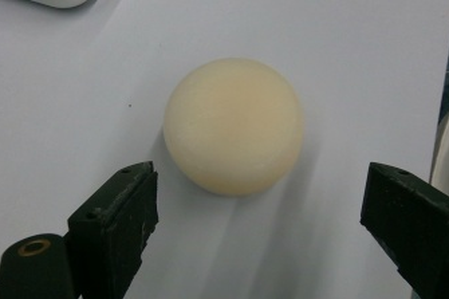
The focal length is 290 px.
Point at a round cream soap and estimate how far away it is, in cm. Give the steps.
Location: (233, 122)
Endpoints: (164, 126), (302, 126)
Size in pixels = 302 − 164 = 138 px
Actual size ≈ 6.2 cm
Distance from the camera = focal length × actual size / size in pixels = 290 × 6.2 / 138 = 13.0 cm
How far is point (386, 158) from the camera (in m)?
0.157
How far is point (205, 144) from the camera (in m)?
0.124
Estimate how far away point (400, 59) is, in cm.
17.7
